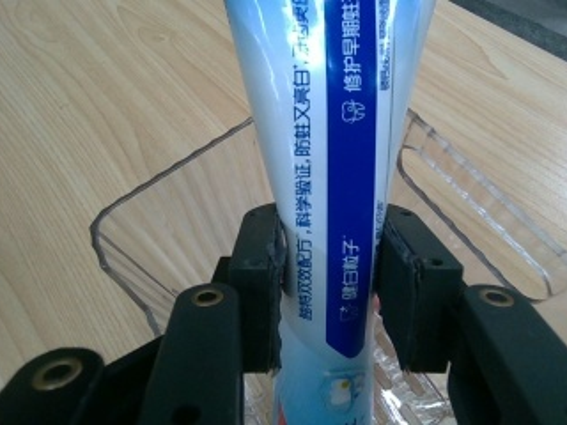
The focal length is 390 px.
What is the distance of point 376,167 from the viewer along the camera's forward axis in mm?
79

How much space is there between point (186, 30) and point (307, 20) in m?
0.274

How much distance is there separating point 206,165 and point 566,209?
0.697 ft

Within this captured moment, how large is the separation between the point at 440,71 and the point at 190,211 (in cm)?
20.0

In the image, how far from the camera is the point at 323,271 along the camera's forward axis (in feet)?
0.275

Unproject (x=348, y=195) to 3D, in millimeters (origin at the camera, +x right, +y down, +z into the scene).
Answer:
(14, -3, 80)

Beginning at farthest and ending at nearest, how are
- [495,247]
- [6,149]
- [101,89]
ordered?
[101,89]
[6,149]
[495,247]

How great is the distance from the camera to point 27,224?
9.04 inches

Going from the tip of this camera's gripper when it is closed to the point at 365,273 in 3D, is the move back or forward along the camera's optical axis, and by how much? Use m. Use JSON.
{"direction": "back", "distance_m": 0.028}

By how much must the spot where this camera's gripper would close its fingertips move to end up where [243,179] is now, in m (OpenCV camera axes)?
(-0.036, -0.026, 0.123)

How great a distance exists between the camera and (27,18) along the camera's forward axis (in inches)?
12.98

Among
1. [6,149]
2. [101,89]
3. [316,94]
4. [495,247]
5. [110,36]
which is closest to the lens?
[316,94]

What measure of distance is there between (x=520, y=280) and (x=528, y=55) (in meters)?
0.180

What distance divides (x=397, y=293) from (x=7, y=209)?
0.246 meters

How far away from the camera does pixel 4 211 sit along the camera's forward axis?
23.5 cm

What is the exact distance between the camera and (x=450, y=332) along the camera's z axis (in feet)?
0.239

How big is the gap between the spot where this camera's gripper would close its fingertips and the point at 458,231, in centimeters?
13.0

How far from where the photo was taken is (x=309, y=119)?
0.077 metres

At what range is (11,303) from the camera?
20.6 cm

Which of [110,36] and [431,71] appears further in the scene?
[110,36]

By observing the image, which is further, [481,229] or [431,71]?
[431,71]

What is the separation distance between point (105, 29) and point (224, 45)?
0.339 feet

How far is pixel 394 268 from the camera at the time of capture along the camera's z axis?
0.265 feet

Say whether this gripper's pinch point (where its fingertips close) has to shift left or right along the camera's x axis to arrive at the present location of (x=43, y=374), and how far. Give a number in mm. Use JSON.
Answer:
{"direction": "left", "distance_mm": 46}

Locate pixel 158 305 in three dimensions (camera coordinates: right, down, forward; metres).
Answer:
(-0.064, 0.048, 0.200)

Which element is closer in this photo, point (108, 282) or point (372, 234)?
point (372, 234)

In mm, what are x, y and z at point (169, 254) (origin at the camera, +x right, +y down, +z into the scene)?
(-63, 23, 214)
